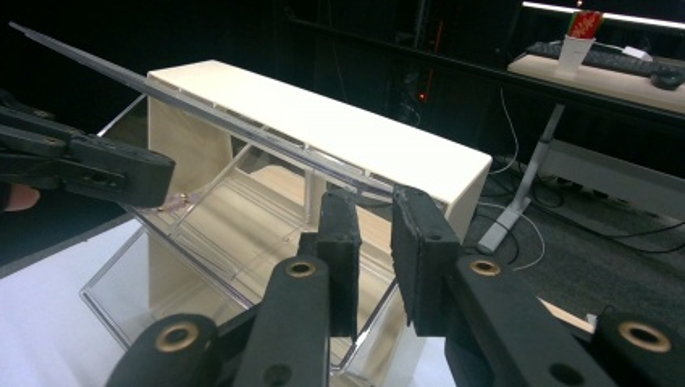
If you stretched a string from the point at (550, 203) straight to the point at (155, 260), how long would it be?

roughly 1.850 metres

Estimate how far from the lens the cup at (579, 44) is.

It's 0.977 metres away.

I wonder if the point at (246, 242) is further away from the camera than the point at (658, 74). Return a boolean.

False

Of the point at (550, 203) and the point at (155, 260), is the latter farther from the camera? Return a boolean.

False

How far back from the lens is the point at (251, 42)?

Its depth is about 1.271 metres.

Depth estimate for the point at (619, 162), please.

About 1.329 metres from the camera.

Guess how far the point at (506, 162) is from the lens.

The camera is 1.907 metres from the point at (506, 162).

